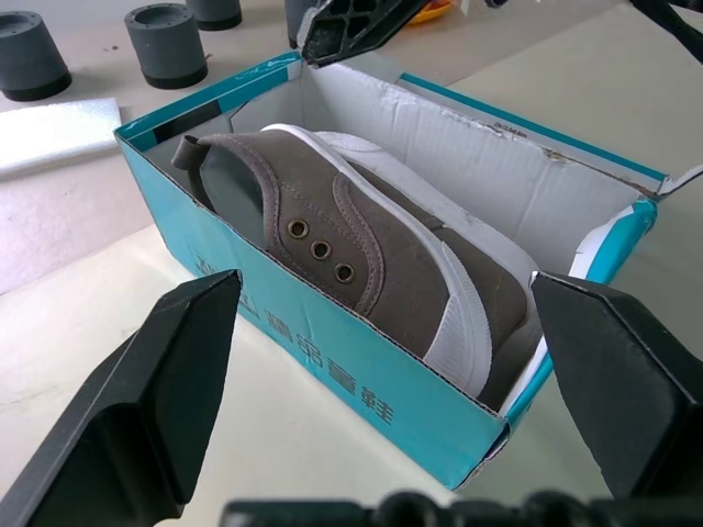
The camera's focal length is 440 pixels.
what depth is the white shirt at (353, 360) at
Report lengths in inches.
Not in frame
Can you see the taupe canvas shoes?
Yep
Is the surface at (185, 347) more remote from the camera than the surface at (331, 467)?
Nope
